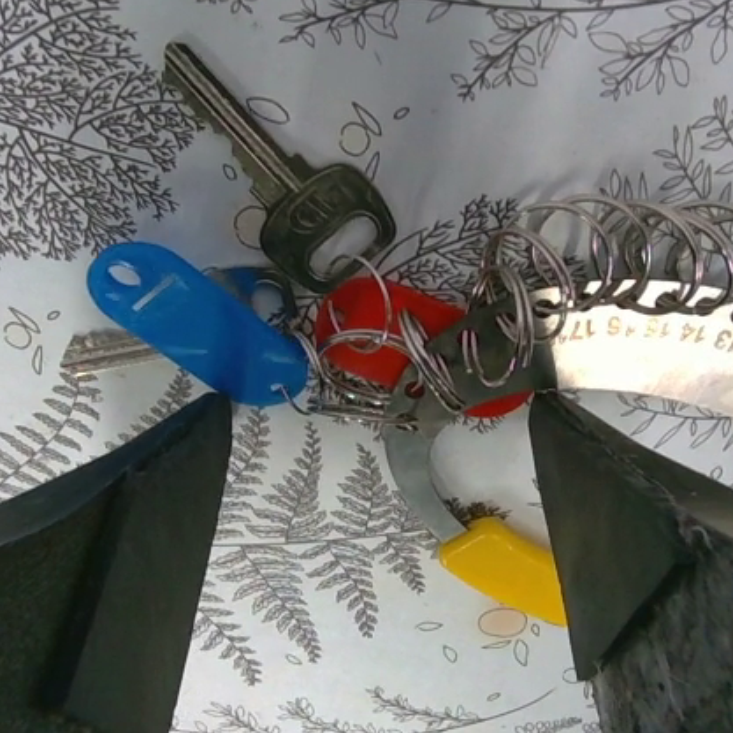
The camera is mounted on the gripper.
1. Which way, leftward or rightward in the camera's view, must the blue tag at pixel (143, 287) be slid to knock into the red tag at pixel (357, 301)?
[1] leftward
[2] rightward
[2]
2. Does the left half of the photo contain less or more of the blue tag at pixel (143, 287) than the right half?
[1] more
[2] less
[1]
